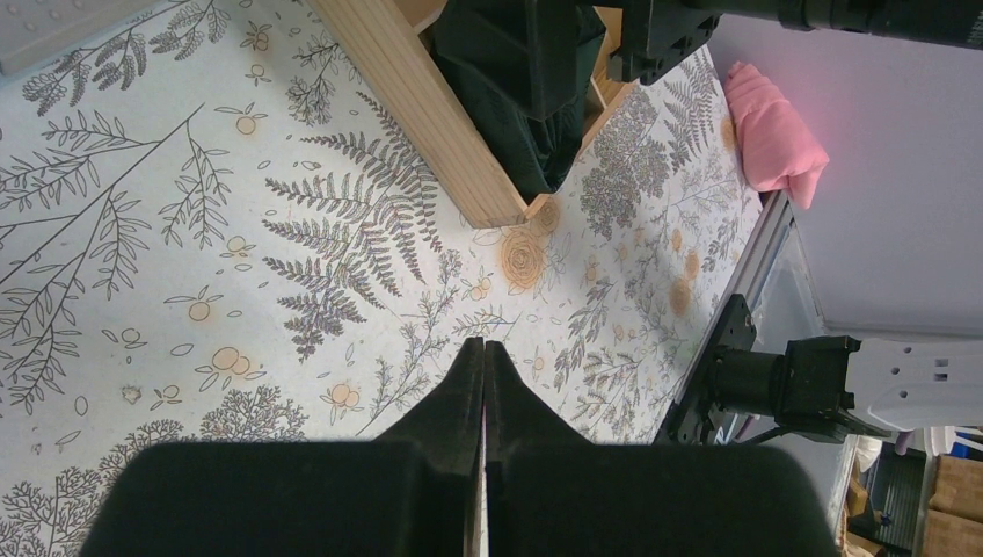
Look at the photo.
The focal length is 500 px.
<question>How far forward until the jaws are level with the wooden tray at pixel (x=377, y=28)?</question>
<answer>16.3 centimetres.</answer>
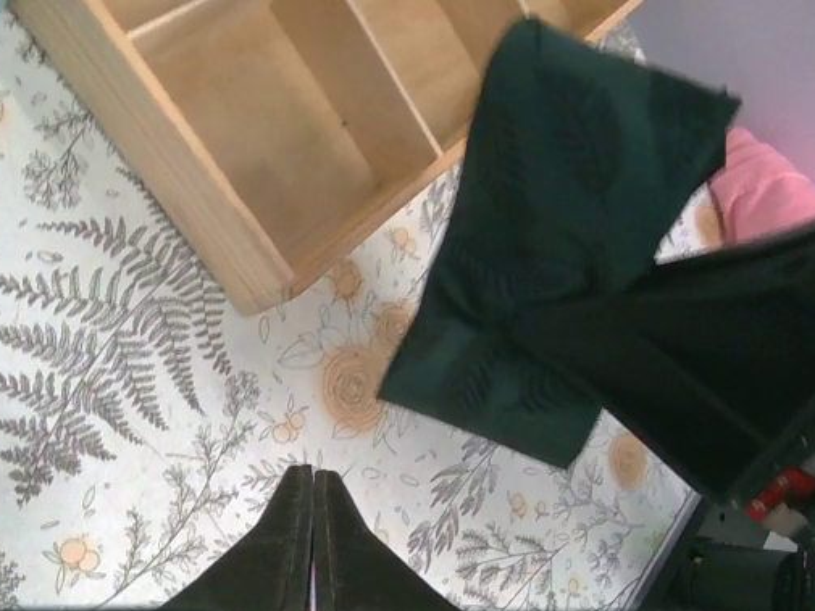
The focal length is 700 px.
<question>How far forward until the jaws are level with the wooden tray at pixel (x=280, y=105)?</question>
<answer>24.5 centimetres.</answer>
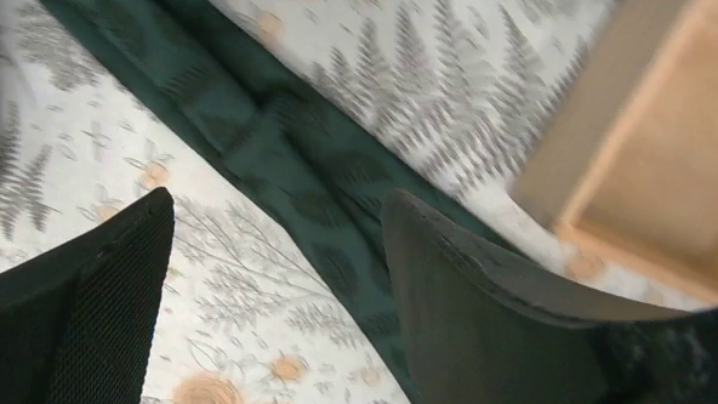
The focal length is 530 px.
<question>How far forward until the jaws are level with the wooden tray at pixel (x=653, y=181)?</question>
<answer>7.0 centimetres.</answer>
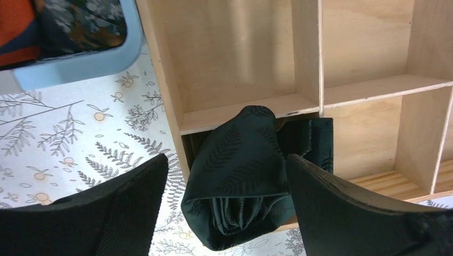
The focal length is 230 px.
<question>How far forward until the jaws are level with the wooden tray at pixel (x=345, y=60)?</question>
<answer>10.1 centimetres.</answer>
